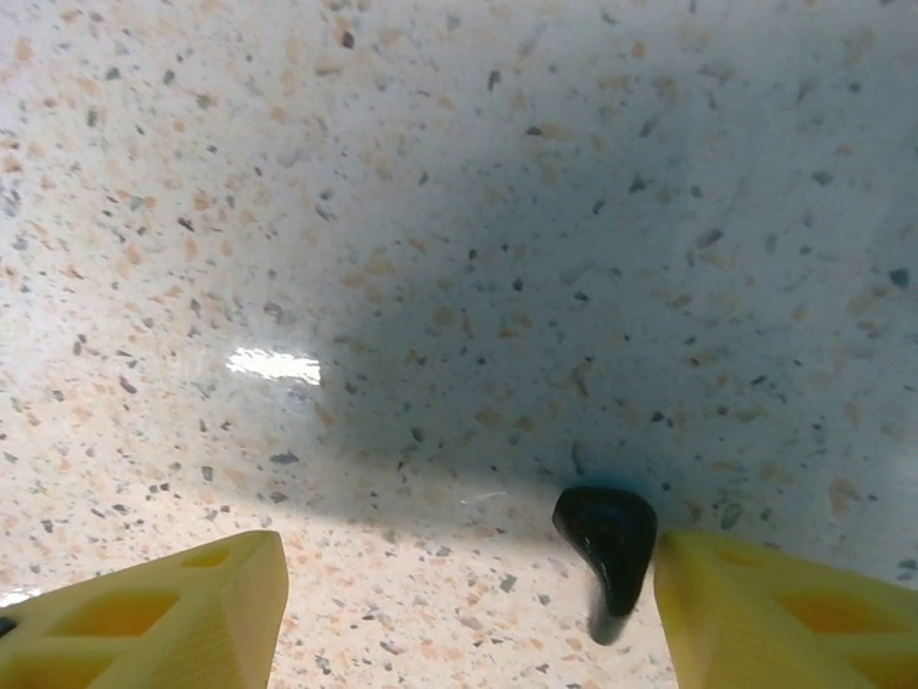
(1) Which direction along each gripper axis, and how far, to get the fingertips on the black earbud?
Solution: The fingertips need to go 23 mm to the right, 4 mm up and 2 mm back.
